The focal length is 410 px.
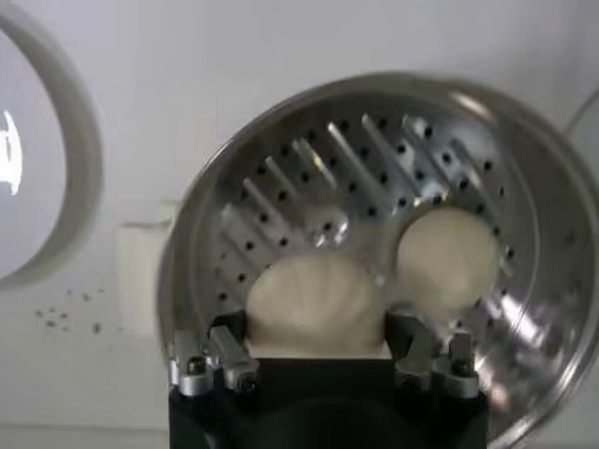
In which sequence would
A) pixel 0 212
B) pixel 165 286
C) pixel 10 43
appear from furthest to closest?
pixel 0 212 → pixel 10 43 → pixel 165 286

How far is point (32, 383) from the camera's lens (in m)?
0.514

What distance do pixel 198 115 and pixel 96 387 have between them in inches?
14.76

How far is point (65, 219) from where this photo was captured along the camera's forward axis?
454 mm

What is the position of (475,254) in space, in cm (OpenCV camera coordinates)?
(12.9, 2.2, 29.8)

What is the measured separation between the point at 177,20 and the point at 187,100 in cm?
7.7

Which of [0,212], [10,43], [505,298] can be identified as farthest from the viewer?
[0,212]

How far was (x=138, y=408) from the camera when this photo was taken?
0.531 m

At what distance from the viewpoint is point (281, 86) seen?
424mm

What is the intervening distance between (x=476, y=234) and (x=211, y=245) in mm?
200

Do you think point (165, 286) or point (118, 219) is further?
point (118, 219)

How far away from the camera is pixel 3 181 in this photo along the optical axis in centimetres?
43.3

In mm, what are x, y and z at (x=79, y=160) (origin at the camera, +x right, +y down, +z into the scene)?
(-239, -70, 436)

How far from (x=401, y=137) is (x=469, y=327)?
169mm

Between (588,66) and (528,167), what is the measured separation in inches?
9.64

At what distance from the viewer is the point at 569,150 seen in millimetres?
239

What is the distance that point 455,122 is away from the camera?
0.295 metres

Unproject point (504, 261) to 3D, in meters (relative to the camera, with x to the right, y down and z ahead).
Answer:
(0.167, 0.030, 0.330)

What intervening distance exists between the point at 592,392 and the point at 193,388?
0.630 m

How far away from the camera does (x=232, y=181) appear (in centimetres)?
30.3

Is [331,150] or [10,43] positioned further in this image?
[10,43]

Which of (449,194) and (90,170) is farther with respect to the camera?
(90,170)

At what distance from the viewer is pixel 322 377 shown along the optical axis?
156mm
